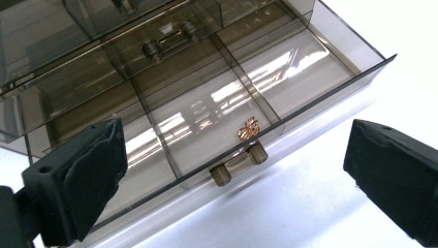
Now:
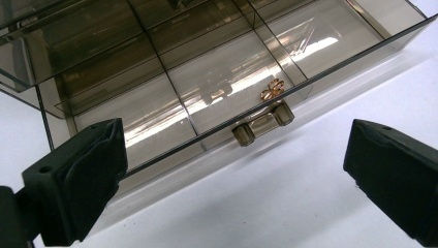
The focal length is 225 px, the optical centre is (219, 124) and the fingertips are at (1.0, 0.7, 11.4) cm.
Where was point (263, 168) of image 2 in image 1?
[243, 204]
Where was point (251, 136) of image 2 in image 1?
[227, 177]
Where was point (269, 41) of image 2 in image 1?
[244, 79]
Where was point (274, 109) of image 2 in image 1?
[248, 149]
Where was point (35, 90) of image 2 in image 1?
[24, 139]
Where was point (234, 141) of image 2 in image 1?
[212, 180]
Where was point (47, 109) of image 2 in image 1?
[34, 154]
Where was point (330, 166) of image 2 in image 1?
[306, 201]
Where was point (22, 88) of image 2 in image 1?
[10, 139]
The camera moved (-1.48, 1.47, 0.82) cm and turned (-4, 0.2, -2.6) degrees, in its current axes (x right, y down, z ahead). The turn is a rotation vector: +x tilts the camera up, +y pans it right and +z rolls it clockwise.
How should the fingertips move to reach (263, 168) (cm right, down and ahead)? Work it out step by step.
Match in image 1: (243, 204)
Lens distortion: small
Corrected for the turn = (243, 204) rotated by (4, -0.2, 2.6) degrees = (238, 188)
Parallax in x = 238 - 263 = -25 px
Pixels from centre = 238 - 219 = 19 px
Depth = (focal length * move right - pixels from centre * move ahead) / parallax = (225 * (-1.48) - 19 * 0.82) / (-25) = (-333 - 15.58) / (-25) = -348.58 / (-25) = 13.9 cm
Right of the camera = (x - centre x) * depth / focal length = (263 - 219) * 13.9 / 225 = 2.7 cm
Down from the camera = (y - centre y) * depth / focal length = (168 - 124) * 13.9 / 225 = 2.7 cm
From the fingertips = (right, down, depth) - fingertips = (2.7, 2.7, 13.9) - (1.0, 0.7, 11.4) = (1.7, 2.0, 2.5) cm
Would the fingertips close on that exact spot? no
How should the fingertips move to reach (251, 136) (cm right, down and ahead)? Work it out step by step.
Match in image 1: (227, 177)
Lens distortion: small
Corrected for the turn = (227, 177) rotated by (4, -0.2, 2.6) degrees = (224, 161)
Parallax in x = 224 - 251 = -27 px
Pixels from centre = 224 - 219 = 5 px
Depth = (focal length * move right - pixels from centre * move ahead) / parallax = (225 * (-1.48) - 5 * 0.82) / (-27) = (-333 - 4.1) / (-27) = -337.1 / (-27) = 12.5 cm
Right of the camera = (x - centre x) * depth / focal length = (251 - 219) * 12.5 / 225 = 1.8 cm
Down from the camera = (y - centre y) * depth / focal length = (136 - 124) * 12.5 / 225 = 0.7 cm
From the fingertips = (right, down, depth) - fingertips = (1.8, 0.7, 12.5) - (1.0, 0.7, 11.4) = (0.8, 0.0, 1.1) cm
Would the fingertips close on that exact spot? maybe
